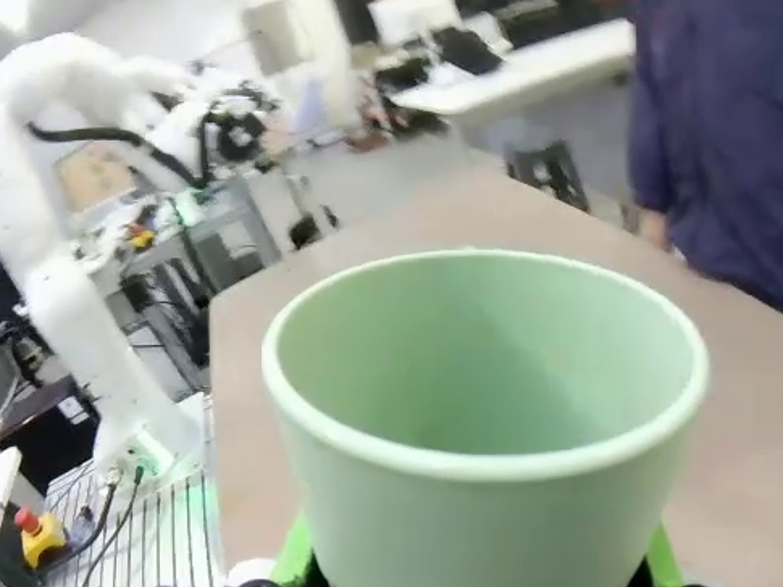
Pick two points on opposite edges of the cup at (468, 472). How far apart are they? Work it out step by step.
Physical span ≈ 6.4 cm
Endpoints: (297, 472), (674, 472)
Apparent span = 674 - 297 = 377 px
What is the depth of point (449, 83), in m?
1.94
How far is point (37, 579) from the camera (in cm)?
74.5
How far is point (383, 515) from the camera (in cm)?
8.8
